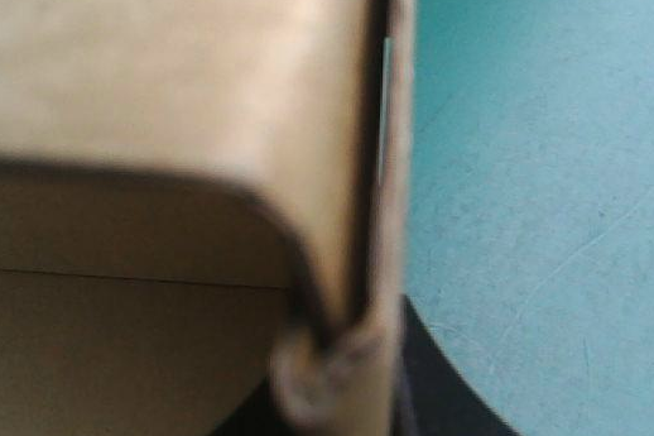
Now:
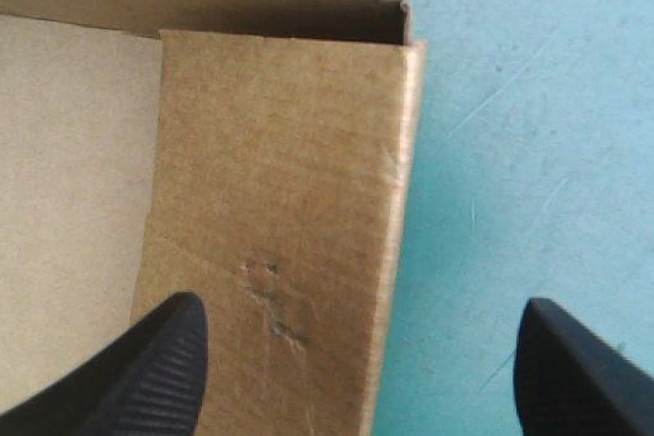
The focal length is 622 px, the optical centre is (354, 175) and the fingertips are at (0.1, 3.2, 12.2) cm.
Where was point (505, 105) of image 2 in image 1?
[611, 247]
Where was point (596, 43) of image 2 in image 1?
out of view
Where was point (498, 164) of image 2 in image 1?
[610, 304]
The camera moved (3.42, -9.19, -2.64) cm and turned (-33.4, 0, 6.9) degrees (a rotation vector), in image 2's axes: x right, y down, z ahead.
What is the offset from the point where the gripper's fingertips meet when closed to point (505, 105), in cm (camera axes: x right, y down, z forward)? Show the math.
Match in image 1: (611, 247)
Lens distortion: small
Without the rotation = (611, 247) rotated by (33.4, 0, -6.9) degrees = (628, -177)
Parallax in y = -177 − 105 = -282 px
Pixels from centre = -177 − 175 = -352 px
Depth = (focal length × move down − pixels from centre × move ahead) / parallax = (622 × (-9.19) − (-352) × (-2.64)) / (-282) = (-5716.18 − 929.28) / (-282) = -6645.46 / (-282) = 23.6 cm
Right of the camera = (x − centre x) × depth / focal length = (505 − 354) × 23.6 / 622 = 5.7 cm
Down from the camera = (y − centre y) × depth / focal length = (105 − 175) × 23.6 / 622 = -2.7 cm
Offset = (right, down, depth) − fingertips = (5.7, -2.7, 23.6) − (0.1, 3.2, 12.2) = (5.6, -5.9, 11.4) cm
Is that point where the fingertips would close? no
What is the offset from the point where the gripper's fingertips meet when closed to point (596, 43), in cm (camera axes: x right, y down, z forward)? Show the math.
Match in image 1: out of view, so can't triangulate
Depth by eye ≈ 23.1 cm
Right of the camera = (x − centre x) × depth / focal length = (596 − 354) × 23.1 / 622 = 9.0 cm
Down from the camera = (y − centre y) × depth / focal length = (43 − 175) × 23.1 / 622 = -4.9 cm
Offset = (right, down, depth) − fingertips = (9.0, -4.9, 23.1) − (0.1, 3.2, 12.2) = (8.9, -8.1, 10.9) cm
Is that point where the fingertips would close? no
